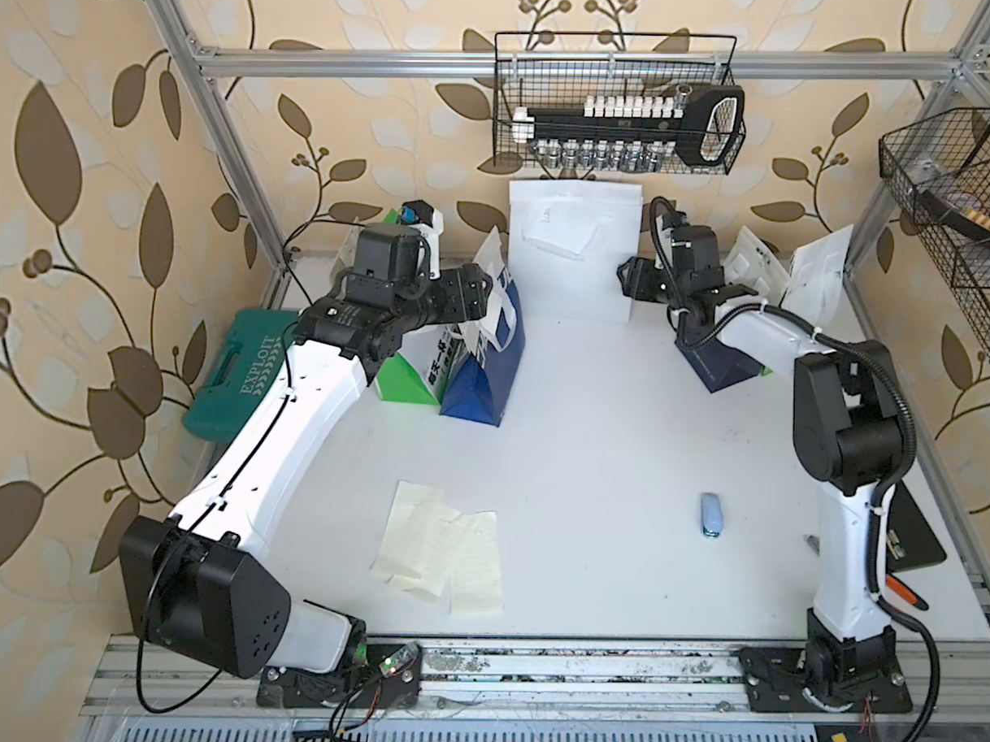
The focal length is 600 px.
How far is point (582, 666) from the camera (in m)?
0.766
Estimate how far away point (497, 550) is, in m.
0.862
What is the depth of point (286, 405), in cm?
48.7
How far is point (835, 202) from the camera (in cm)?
115.7
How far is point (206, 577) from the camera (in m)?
0.400
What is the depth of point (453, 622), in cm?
81.2
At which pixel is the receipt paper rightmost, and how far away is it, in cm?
(683, 568), 84.4 cm
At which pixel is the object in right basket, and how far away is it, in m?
(986, 226), 0.764 m
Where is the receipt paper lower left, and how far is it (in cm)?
(475, 555), 85.9 cm
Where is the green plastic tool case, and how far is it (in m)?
(247, 331), 1.050 m
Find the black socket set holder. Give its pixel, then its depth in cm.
(700, 125), 85.1 cm
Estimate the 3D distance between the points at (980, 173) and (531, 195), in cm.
66.9
